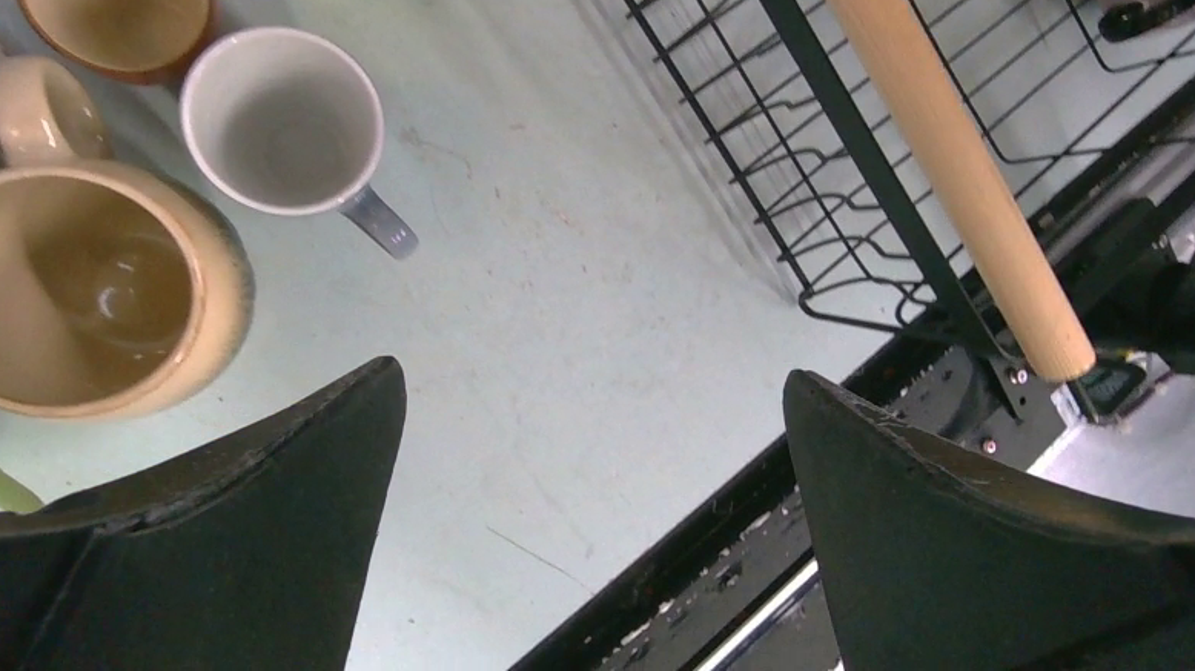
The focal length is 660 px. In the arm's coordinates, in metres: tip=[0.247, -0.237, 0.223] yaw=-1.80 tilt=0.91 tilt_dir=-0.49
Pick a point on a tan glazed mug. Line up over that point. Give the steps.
Tan glazed mug: at (99, 290)
Where the gripper would land: (468, 335)
Error right in the image ≈ -0.165 m
Error up in the image ≈ 0.024 m
Image right, in the arm's axes = (cos(yaw), sin(yaw)) = (cos(-1.80), sin(-1.80)) = (-0.227, -0.974)
Image up, in the arm's axes = (-sin(yaw), cos(yaw)) = (0.974, -0.227)
Move = error right × image right + error up × image up = -0.165 × (-0.227, -0.974) + 0.024 × (0.974, -0.227) = (0.061, 0.155) m
Target = tip + move = (0.247, -0.237) + (0.061, 0.155) = (0.308, -0.082) m
Length of the move = √(0.061² + 0.155²) = 0.167 m
Lined up to begin with (within 0.02 m)? 0.167 ≥ 0.02, so no
